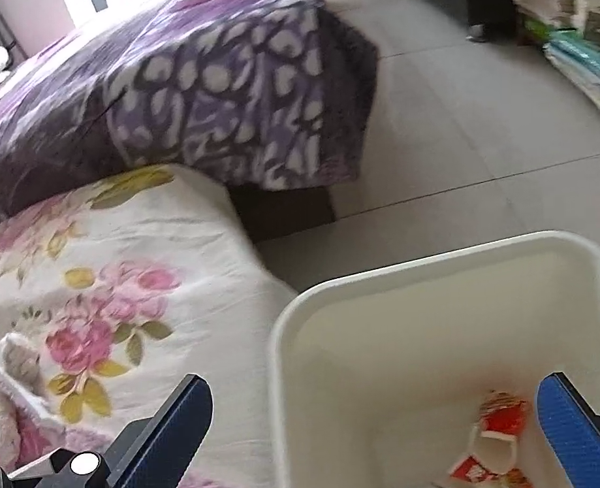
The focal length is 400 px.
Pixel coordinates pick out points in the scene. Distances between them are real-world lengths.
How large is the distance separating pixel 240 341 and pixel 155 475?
177 millimetres

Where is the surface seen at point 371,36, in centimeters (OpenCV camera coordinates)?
(20.2, -67.5, 116.9)

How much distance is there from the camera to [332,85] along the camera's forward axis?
46.8 centimetres

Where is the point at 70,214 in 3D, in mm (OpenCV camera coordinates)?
(-279, -38, 429)

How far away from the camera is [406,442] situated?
0.38 meters

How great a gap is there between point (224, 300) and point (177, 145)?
0.902ft

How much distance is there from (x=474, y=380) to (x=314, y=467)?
0.675ft

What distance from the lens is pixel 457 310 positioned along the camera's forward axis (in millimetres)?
261

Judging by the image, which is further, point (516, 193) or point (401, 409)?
point (516, 193)

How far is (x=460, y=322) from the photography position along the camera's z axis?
271 mm

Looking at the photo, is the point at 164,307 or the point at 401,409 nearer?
the point at 164,307

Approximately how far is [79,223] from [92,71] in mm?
279

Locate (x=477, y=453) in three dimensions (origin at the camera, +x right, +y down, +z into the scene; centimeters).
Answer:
(16.2, 20.0, 31.9)

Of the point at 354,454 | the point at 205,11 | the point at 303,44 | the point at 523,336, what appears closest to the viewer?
the point at 523,336

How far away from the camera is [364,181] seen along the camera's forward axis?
70.6 cm

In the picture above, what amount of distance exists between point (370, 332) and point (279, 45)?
335mm

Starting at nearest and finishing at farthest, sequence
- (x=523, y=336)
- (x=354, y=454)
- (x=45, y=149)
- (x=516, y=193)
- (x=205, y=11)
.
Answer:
(x=523, y=336)
(x=354, y=454)
(x=45, y=149)
(x=205, y=11)
(x=516, y=193)

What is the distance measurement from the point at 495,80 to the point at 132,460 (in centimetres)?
100.2

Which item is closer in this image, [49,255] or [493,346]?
[493,346]

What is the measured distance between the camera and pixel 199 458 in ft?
0.68

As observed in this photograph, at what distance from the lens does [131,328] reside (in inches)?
11.26

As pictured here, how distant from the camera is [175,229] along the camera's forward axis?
0.37 metres

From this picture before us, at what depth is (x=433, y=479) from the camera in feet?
1.14
